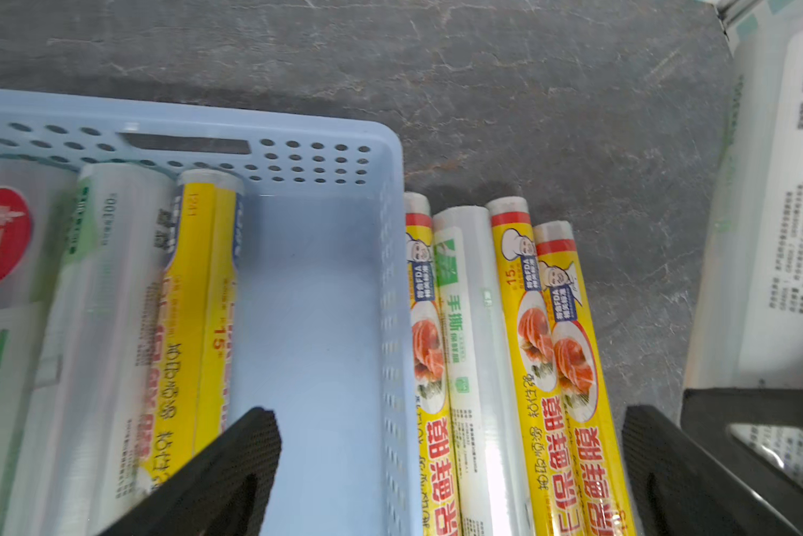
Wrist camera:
distance from fingertips to the blue basket at 320,328 (cm)?
Close to 18.9 cm.
